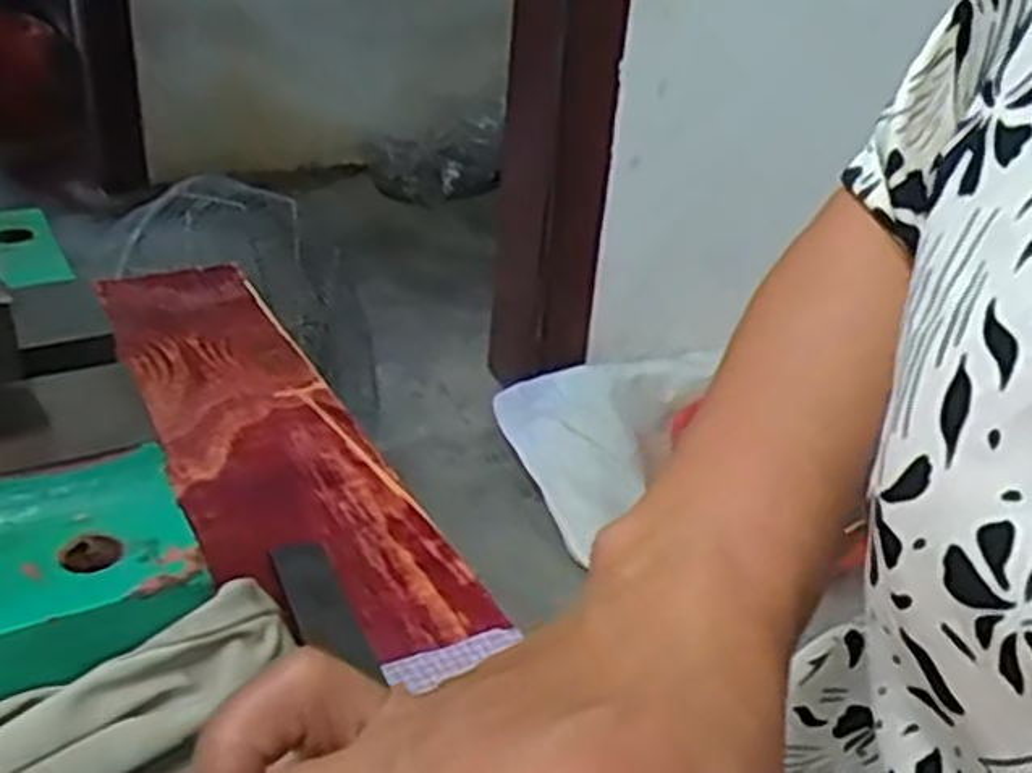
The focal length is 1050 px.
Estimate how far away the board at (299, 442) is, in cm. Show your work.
Edge pixels: (109, 279), (403, 659)
Physical size ≈ 18.7 cm
Apparent size = √((403 − 109)² + (659 − 279)²) = 480 px
Depth = focal length × physical size / apparent size = 1050 × 18.7 / 480 = 40.9 cm
